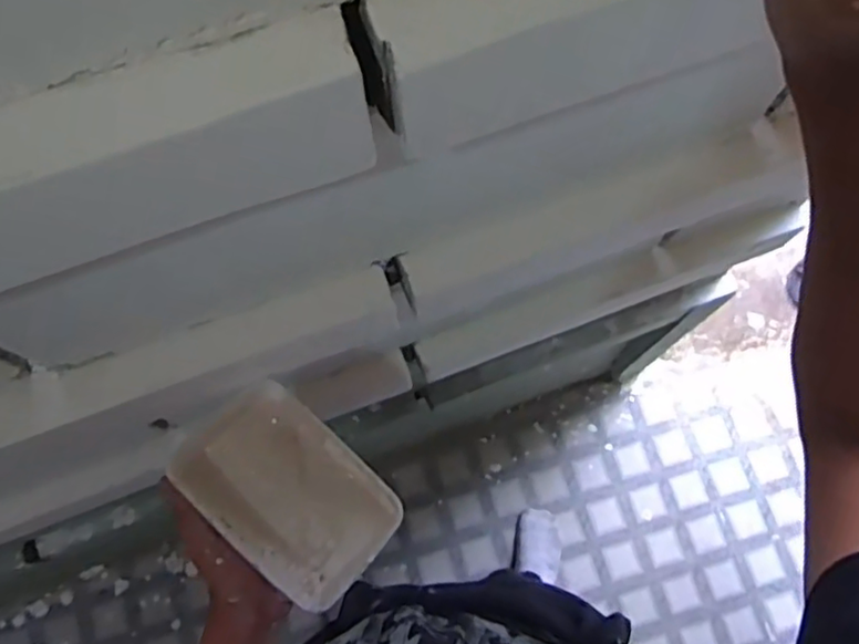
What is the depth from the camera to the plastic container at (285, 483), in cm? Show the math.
Edge pixels: (207, 421), (364, 571)
Real size across the line of sight ≈ 17.3 cm
Size in pixels = √((364 - 207)² + (571 - 421)²) = 217 px
Focal length ≈ 700 px
Distance = focal length × real size / size in pixels = 700 × 17.3 / 217 = 55.8 cm
